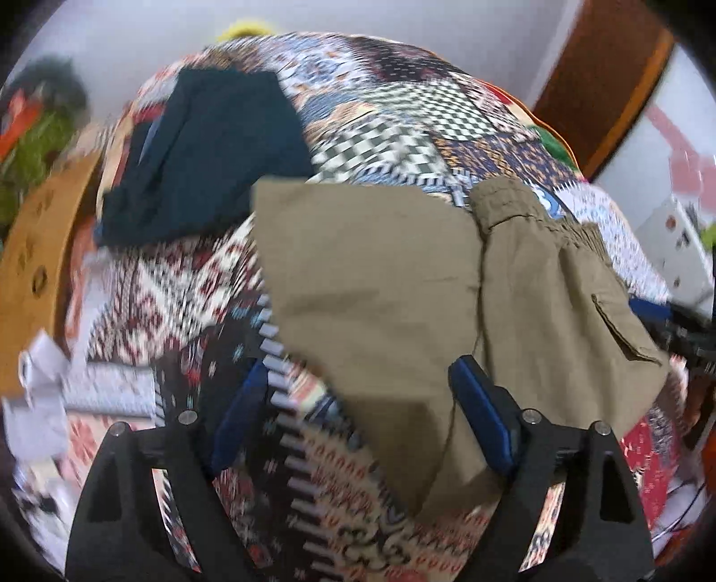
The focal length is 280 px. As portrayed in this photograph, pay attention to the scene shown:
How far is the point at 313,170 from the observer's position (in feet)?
0.801

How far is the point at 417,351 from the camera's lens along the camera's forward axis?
11.8 centimetres

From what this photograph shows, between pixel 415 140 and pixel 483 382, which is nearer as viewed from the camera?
pixel 483 382

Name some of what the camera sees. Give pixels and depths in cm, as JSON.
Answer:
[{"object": "dark teal garment", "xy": [210, 152], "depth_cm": 25.3}]

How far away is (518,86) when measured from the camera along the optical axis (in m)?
1.496

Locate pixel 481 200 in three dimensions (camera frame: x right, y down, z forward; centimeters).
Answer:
(8.6, -6.2, 17.4)

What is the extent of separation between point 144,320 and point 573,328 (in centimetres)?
33.1

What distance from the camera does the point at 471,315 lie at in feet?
0.423

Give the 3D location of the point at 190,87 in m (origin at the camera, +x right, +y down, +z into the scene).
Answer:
(-0.253, -0.301, 0.268)

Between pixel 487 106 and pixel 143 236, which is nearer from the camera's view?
pixel 143 236

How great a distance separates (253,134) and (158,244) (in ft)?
0.551

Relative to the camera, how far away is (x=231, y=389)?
0.079 m

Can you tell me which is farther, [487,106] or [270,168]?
[487,106]

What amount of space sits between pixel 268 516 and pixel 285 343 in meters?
0.086

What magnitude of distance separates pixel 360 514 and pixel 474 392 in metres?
0.065

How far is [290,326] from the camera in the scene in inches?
5.18

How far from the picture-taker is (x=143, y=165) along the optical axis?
22.7 cm

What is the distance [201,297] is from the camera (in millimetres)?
196
